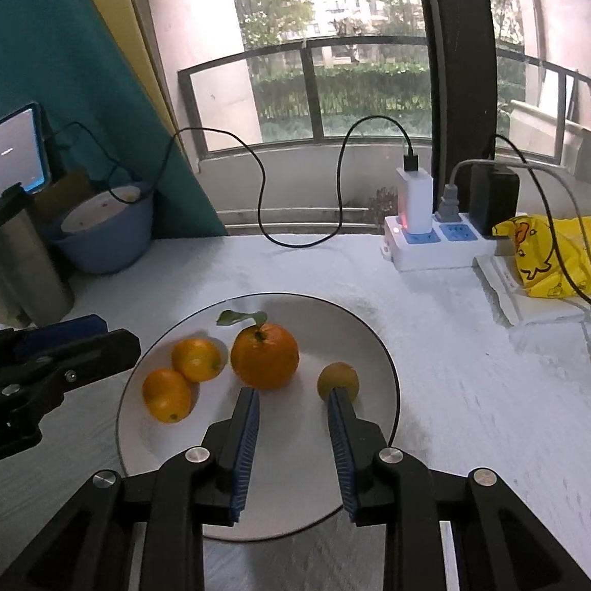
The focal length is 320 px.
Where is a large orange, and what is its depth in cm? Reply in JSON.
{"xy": [264, 356], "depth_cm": 18.8}
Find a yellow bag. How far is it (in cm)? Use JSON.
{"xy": [536, 261], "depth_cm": 19.4}
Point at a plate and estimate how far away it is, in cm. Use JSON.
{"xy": [292, 487], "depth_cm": 15.3}
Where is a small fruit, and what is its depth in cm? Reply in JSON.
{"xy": [165, 390], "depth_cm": 18.3}
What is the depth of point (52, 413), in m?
0.213
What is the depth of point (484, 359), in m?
0.196
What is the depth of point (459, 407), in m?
0.175
